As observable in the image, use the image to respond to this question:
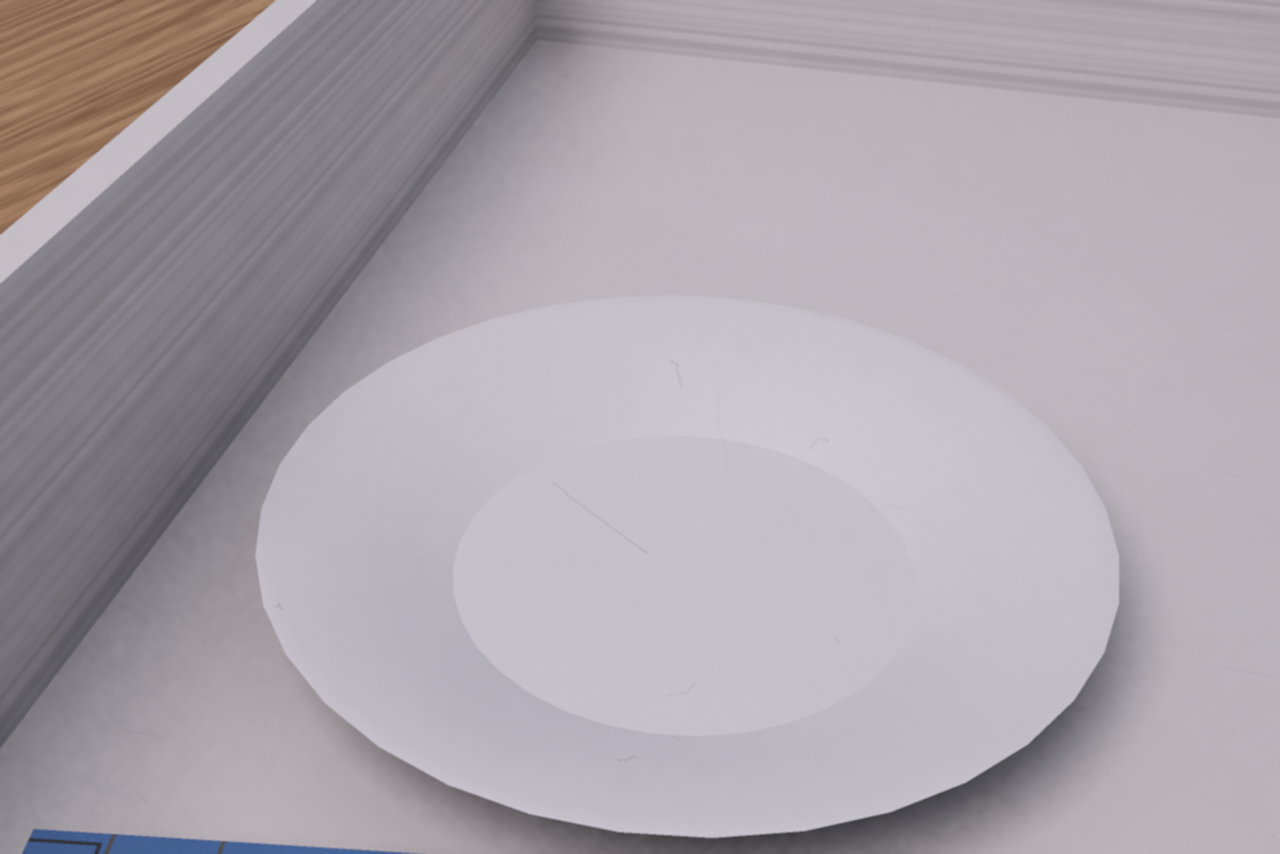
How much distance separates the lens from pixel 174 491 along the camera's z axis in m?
0.315

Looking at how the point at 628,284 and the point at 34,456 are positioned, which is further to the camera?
the point at 628,284

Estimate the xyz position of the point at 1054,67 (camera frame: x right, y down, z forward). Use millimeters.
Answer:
(124, -108, 489)

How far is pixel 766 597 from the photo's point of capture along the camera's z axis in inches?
11.59

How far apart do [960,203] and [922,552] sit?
15.7 centimetres

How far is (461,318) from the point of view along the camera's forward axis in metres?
0.380

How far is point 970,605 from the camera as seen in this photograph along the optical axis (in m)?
0.286

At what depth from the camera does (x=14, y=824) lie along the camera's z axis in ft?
0.830

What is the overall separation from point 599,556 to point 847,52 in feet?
0.828

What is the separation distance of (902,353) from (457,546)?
0.102 meters

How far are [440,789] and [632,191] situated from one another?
0.215 m

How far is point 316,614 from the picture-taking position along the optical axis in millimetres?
270

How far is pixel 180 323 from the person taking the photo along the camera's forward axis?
12.09 inches

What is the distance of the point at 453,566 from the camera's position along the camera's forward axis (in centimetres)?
30.0

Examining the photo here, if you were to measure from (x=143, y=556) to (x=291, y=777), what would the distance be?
2.59 inches

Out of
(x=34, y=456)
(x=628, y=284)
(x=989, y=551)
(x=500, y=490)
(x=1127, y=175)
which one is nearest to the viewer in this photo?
(x=34, y=456)

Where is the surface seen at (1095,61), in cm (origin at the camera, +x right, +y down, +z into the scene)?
(13.6, -10.9, 48.5)

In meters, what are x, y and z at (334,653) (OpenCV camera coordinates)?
(-0.049, 0.037, 0.262)

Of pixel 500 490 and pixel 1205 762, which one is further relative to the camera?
pixel 500 490

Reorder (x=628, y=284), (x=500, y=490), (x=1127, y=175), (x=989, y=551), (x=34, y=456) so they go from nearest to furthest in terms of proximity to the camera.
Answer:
(x=34, y=456) < (x=989, y=551) < (x=500, y=490) < (x=628, y=284) < (x=1127, y=175)

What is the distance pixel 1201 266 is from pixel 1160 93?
100mm

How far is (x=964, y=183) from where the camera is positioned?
0.443 meters

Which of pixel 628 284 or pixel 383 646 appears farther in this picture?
pixel 628 284
